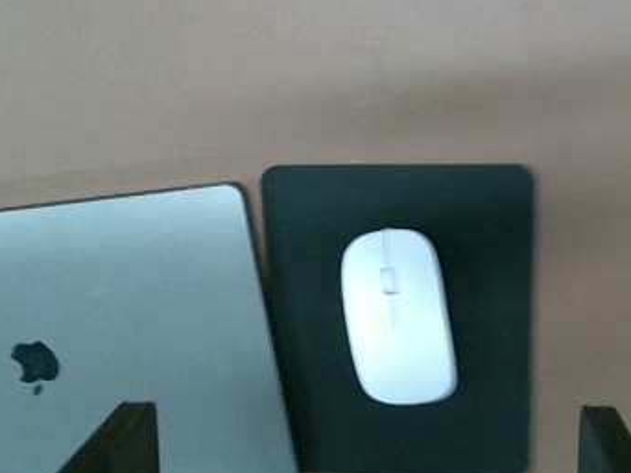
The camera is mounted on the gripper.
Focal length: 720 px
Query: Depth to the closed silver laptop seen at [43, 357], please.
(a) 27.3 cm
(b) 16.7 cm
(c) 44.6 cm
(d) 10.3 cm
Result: c
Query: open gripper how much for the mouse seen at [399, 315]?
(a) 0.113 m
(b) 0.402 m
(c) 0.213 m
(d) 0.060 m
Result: d
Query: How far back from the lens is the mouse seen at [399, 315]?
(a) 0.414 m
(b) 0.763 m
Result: a
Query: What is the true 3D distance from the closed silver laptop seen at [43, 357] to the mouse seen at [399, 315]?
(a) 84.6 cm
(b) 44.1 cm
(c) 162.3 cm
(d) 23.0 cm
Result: d
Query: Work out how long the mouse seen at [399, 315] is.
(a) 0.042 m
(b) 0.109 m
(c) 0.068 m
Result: b
